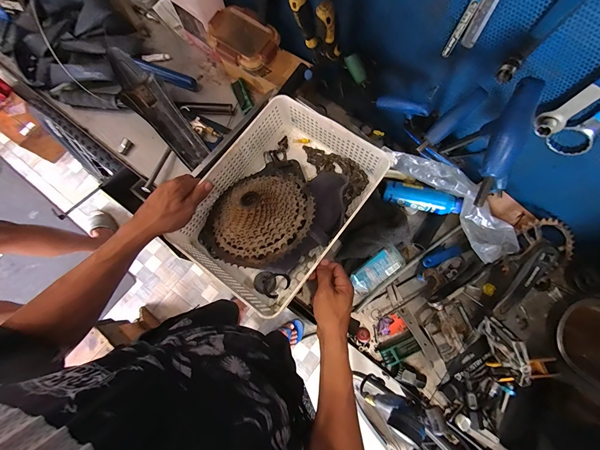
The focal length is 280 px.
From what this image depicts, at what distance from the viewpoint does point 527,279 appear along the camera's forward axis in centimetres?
53.1

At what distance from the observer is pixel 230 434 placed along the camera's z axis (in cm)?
26.0

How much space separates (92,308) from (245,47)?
21.59 inches

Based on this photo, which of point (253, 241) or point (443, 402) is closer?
point (253, 241)

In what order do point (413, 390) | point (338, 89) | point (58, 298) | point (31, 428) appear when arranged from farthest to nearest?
point (338, 89) → point (413, 390) → point (58, 298) → point (31, 428)

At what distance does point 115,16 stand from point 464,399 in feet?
3.679

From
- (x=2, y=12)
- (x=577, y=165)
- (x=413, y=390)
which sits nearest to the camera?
(x=577, y=165)

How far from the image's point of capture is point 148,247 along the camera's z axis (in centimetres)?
141.0

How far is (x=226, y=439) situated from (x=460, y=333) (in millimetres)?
488

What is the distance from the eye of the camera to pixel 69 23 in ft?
2.143

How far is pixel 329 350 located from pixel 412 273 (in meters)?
0.270

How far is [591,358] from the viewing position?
0.563m

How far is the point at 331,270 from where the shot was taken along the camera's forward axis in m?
0.486

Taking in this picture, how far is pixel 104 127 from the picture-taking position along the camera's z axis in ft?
2.218

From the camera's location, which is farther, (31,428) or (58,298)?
(58,298)

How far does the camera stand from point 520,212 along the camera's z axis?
1.857 feet

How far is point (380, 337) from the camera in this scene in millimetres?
560

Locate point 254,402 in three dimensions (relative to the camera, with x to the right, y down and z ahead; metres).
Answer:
(-0.056, 0.214, 0.337)

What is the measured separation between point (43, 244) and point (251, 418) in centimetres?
119.2

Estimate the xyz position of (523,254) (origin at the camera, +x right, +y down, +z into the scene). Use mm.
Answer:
(434, 57, 540)

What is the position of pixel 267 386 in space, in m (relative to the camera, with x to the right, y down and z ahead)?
(-0.047, 0.229, 0.395)

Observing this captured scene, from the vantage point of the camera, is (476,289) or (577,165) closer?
(577,165)

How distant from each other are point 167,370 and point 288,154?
0.412 meters
